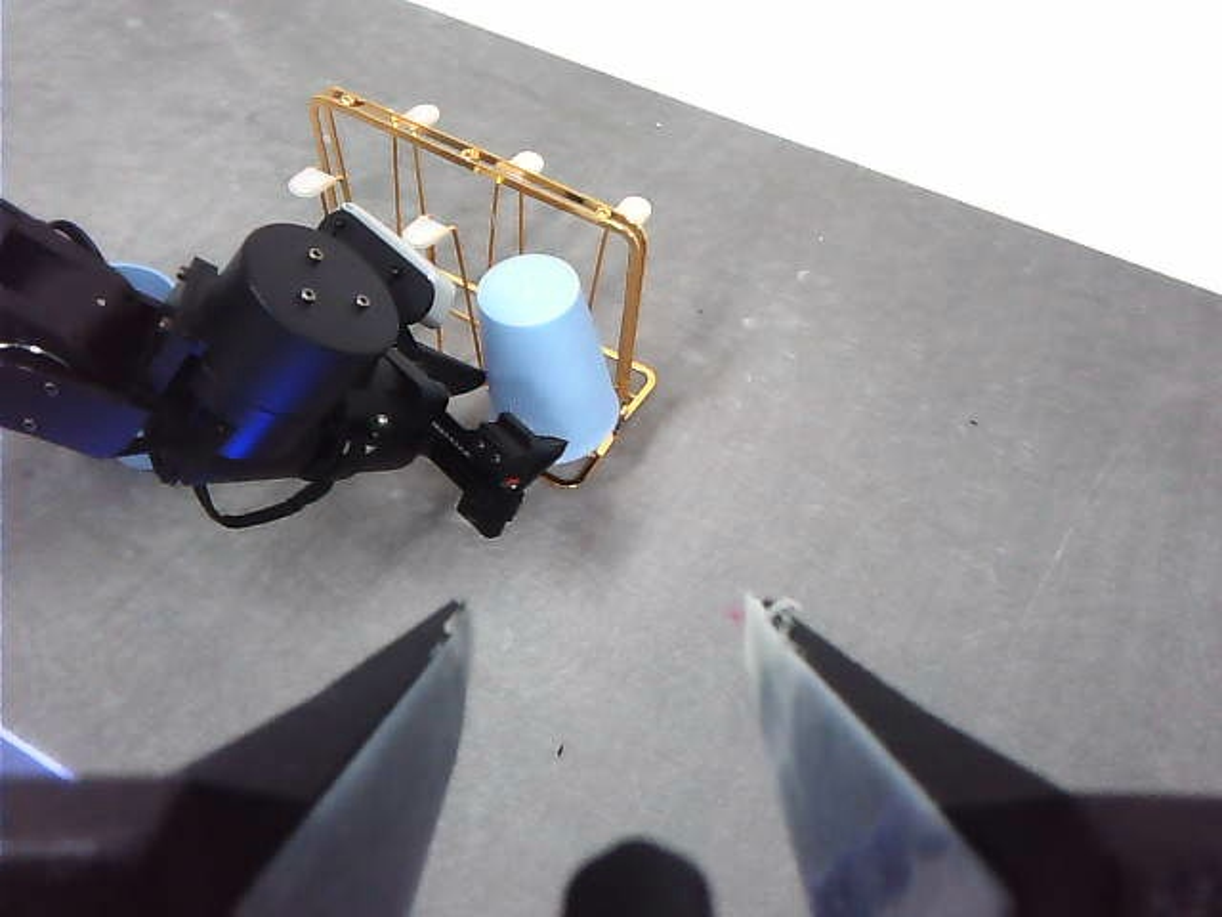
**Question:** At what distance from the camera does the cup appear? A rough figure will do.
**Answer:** It's about 461mm away.

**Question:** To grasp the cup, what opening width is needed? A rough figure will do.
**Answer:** I'd say 68mm.

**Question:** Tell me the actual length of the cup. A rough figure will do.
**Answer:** Approximately 128mm.

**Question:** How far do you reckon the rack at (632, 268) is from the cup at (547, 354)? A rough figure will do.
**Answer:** Around 74mm, point to point.

